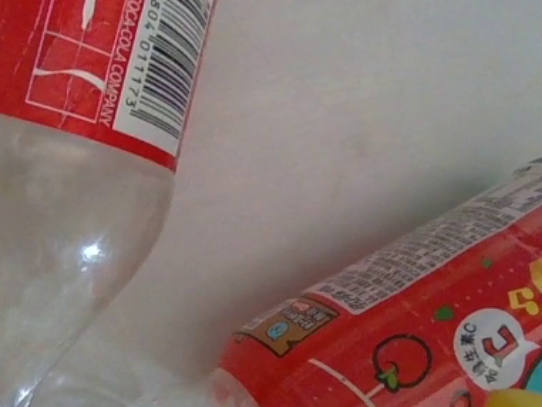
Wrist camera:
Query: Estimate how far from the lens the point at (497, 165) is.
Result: It's 199 millimeters away.
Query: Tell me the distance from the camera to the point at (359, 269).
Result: It's roughly 138 millimeters from the lens.
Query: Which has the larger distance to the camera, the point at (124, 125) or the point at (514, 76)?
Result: I think the point at (514, 76).
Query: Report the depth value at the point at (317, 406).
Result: Estimated at 109 millimeters.
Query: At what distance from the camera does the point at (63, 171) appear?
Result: Around 89 millimeters.
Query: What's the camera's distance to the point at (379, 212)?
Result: Roughly 178 millimeters from the viewpoint.
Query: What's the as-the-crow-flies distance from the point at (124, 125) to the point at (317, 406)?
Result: 64 millimeters
